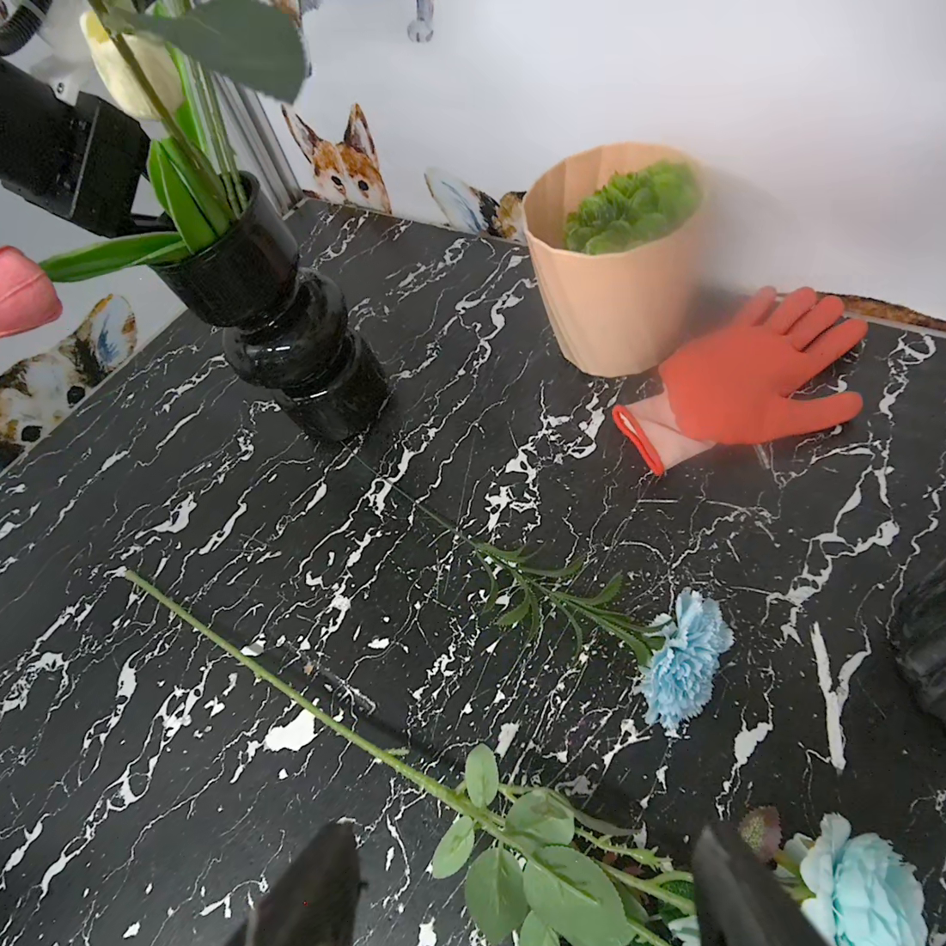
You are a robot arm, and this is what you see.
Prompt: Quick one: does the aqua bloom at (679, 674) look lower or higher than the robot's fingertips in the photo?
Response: higher

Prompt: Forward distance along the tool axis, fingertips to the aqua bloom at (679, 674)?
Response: 187 mm

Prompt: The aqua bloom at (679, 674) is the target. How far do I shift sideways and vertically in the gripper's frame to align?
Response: right by 82 mm, down by 124 mm

